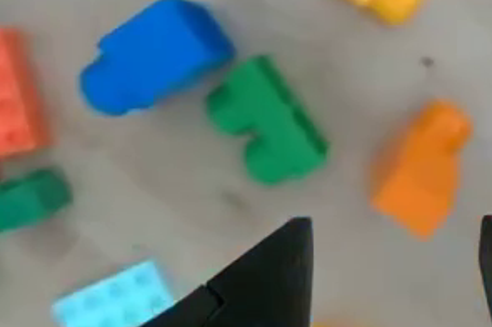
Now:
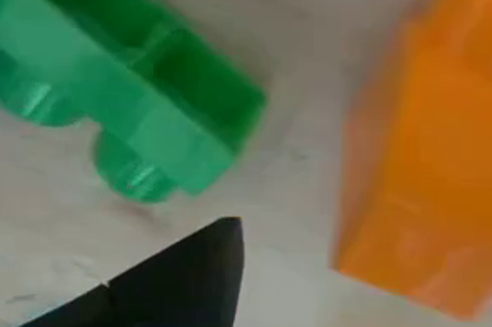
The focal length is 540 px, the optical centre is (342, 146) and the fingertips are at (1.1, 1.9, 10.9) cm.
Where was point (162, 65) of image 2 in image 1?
[292, 116]
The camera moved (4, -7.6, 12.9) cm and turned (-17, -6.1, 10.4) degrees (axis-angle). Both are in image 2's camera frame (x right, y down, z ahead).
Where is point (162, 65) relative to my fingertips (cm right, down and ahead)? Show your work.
In image 1: (292, 116)
Lens distortion: small
Without the rotation = (292, 116) rotated by (17, 6.1, -10.4) degrees = (328, -46)
Shift in x = 328 - 162 = 166 px
Pixels from centre = 328 - 342 = -14 px
Depth = (focal length * move right - pixels from centre * move ahead) / shift = (540 * 4 - (-14) * 12.9) / 166 = (2160 - (-180.6)) / 166 = 2340.6 / 166 = 14.1 cm
Right of the camera = (x - centre x) * depth / focal length = (162 - 342) * 14.1 / 540 = -4.7 cm
Down from the camera = (y - centre y) * depth / focal length = (65 - 146) * 14.1 / 540 = -2.1 cm
From the fingertips = (right, down, depth) - fingertips = (-4.7, -2.1, 14.1) - (1.1, 1.9, 10.9) = (-5.8, -4.0, 3.2) cm
Is that point where the fingertips would close? no
